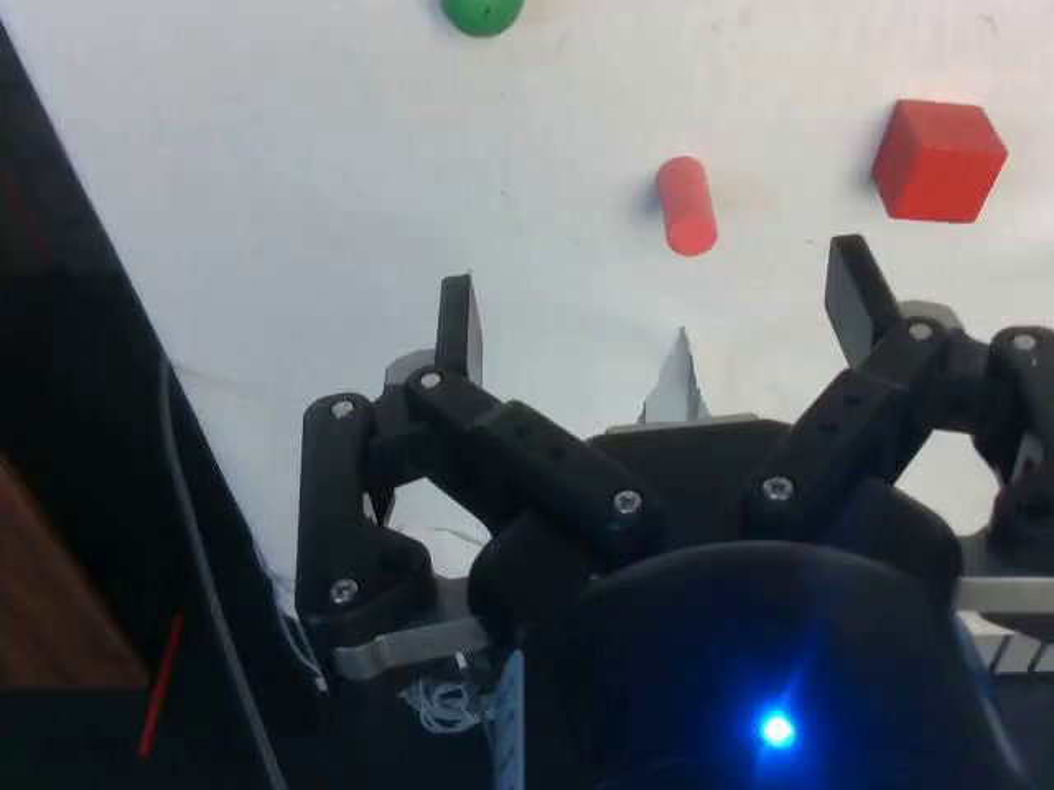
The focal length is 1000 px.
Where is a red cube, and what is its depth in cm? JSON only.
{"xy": [942, 155], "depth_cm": 54.5}
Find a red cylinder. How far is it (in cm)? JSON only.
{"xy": [685, 201], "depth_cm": 57.4}
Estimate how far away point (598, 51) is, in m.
0.559
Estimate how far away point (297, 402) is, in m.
0.771
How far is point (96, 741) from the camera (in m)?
1.218
